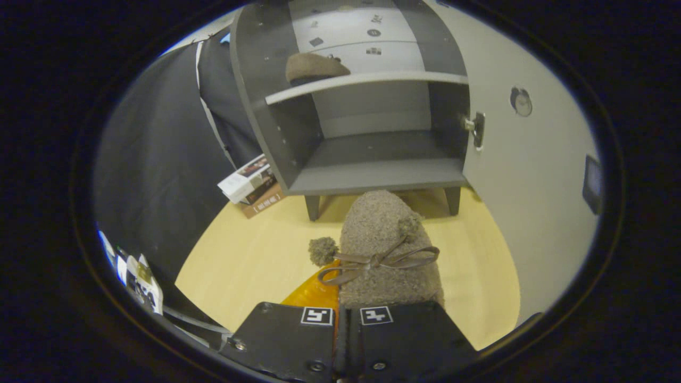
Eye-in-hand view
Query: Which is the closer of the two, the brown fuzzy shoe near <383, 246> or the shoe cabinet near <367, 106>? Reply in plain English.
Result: Going with the brown fuzzy shoe.
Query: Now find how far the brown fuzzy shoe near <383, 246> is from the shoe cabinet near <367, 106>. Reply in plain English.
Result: 0.447 m
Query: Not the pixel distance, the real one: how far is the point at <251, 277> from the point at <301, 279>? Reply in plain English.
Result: roughly 0.117 m
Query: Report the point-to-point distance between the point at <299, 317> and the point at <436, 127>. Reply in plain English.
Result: Best guess: 0.504 m.
